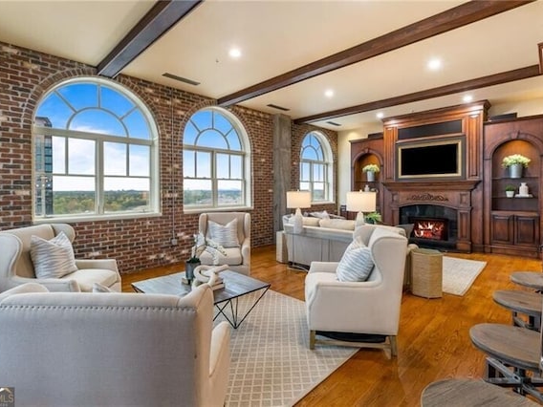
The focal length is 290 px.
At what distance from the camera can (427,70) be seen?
4.26m

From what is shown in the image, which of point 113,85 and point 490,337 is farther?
point 113,85

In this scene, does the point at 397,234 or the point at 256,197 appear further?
the point at 256,197

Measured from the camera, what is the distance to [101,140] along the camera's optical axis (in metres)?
4.23

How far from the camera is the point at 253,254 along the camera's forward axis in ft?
18.6

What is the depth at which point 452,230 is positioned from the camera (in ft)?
21.1

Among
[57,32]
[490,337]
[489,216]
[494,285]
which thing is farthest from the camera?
[489,216]

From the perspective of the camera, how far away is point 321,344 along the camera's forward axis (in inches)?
93.4

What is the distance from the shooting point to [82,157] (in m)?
4.09

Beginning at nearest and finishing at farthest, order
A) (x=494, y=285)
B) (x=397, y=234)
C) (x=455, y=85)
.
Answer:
(x=397, y=234), (x=494, y=285), (x=455, y=85)

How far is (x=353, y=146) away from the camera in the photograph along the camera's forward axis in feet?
26.7

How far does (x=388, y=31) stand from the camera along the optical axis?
3150 millimetres

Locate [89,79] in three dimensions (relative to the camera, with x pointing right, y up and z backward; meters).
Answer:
(-2.63, 1.79, -4.04)

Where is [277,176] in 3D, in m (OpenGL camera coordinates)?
(0.14, 0.64, -6.76)

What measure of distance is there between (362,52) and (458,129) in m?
3.90

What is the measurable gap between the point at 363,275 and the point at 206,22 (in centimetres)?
290

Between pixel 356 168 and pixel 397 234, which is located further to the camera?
pixel 356 168

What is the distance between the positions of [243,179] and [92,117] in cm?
305

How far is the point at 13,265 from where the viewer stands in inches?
91.6

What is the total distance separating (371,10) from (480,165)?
456 centimetres

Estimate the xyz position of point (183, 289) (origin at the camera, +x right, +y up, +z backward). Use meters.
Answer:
(-0.77, -0.74, -2.45)

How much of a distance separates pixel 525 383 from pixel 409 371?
779 mm

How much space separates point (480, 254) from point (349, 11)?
5285 millimetres
